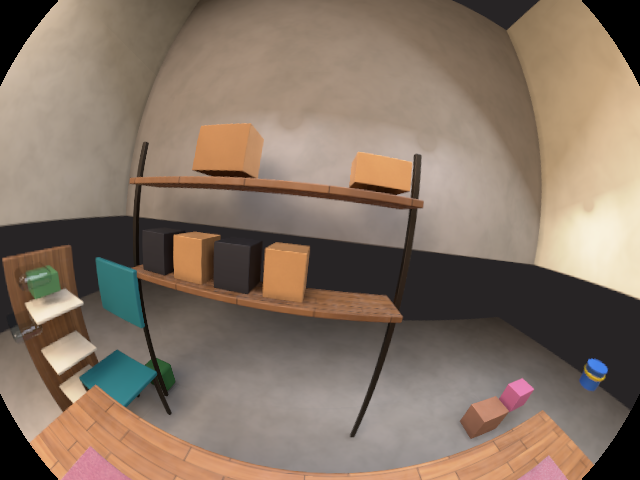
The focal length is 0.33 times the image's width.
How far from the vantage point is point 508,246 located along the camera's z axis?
3.696 feet

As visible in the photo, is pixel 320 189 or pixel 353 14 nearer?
pixel 320 189

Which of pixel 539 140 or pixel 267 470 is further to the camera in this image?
pixel 539 140

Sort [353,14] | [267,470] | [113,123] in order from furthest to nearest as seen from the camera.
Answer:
[353,14] > [113,123] > [267,470]

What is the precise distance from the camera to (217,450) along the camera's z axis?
73.6 cm

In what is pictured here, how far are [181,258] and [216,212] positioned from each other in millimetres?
411

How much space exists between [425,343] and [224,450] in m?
2.49

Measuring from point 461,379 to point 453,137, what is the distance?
2227 millimetres

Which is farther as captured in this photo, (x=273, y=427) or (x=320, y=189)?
(x=273, y=427)

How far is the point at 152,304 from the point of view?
2248 millimetres

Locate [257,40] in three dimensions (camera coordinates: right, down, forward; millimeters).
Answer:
(-436, -1392, 984)

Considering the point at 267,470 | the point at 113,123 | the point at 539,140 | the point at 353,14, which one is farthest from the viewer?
the point at 539,140

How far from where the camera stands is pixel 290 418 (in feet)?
3.78

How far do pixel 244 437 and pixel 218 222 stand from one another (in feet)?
4.61

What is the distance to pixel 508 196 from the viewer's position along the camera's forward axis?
3.561 ft

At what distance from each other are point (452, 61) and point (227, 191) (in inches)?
72.68

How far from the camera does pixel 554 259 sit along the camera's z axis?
0.92 metres

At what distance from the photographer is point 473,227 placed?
111.7cm

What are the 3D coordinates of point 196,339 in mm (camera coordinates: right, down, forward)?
(-1325, 1067, 1858)

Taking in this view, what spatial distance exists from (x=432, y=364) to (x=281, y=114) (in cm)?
267.2

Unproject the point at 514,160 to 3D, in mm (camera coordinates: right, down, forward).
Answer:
(1457, -596, 1051)

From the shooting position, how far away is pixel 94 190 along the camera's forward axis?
796 millimetres

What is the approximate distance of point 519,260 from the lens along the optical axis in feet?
3.73
